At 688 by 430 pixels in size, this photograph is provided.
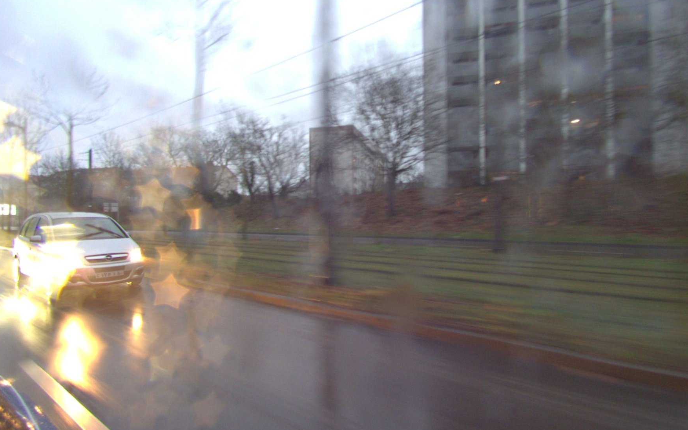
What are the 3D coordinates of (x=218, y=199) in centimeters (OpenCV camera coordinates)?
(-1593, -187, 4907)

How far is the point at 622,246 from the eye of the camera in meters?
18.5

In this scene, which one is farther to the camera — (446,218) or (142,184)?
(142,184)

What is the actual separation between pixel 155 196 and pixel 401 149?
153ft

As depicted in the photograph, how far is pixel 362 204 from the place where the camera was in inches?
1369

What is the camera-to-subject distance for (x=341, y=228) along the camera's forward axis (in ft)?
104

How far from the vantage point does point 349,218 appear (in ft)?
109

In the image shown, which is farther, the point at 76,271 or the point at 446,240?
the point at 446,240

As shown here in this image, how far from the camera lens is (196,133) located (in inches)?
408

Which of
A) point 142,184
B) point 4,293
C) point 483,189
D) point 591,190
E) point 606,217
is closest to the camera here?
point 4,293

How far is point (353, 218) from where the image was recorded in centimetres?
3272

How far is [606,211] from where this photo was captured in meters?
22.2

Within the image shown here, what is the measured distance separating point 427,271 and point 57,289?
26.1 ft

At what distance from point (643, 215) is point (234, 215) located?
36599 millimetres

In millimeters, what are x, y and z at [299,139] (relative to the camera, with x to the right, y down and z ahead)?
(-5195, -8533, 45257)

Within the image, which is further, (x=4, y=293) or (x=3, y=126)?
(x=3, y=126)

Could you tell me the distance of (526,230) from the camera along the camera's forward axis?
76.2ft

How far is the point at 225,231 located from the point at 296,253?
26.9m

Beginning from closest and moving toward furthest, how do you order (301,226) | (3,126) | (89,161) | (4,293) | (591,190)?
(4,293) → (3,126) → (591,190) → (301,226) → (89,161)

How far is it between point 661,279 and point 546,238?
14.2 m

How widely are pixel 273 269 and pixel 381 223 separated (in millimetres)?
20838

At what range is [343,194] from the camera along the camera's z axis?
40.0m

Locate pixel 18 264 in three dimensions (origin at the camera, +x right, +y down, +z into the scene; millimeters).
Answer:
(-7455, 1111, 8799)
